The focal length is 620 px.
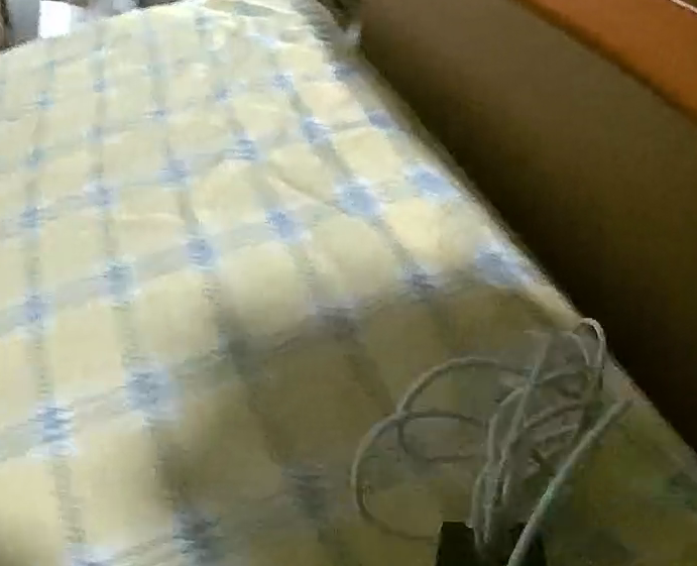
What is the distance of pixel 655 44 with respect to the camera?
6.55 inches

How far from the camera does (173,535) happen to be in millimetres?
134

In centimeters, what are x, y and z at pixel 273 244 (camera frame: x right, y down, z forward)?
(-2.4, -1.3, 20.2)

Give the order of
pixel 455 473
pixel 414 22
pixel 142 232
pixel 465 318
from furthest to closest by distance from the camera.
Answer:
pixel 414 22 → pixel 142 232 → pixel 465 318 → pixel 455 473

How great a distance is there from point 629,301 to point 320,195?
11.5 cm

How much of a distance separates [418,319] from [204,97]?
15.4 cm

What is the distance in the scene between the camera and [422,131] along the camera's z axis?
25.3 cm

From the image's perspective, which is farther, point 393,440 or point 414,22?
point 414,22

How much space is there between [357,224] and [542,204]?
0.243ft

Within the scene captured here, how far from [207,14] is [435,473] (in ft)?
0.970

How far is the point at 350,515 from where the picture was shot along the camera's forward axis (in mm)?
138

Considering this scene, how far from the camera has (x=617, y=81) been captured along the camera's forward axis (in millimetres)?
181

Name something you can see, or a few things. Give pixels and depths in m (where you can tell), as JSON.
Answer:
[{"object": "yellow checked tablecloth", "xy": [87, 261], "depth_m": 0.198}, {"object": "coiled grey-white cable", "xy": [491, 423]}, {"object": "orange cardboard box", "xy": [652, 209], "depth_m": 0.183}]

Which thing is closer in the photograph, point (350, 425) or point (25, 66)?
point (350, 425)

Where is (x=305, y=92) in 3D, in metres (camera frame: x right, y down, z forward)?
(-0.022, -0.085, 0.269)

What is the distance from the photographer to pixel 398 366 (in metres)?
0.169

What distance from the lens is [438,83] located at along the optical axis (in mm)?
272

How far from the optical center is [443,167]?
234 mm
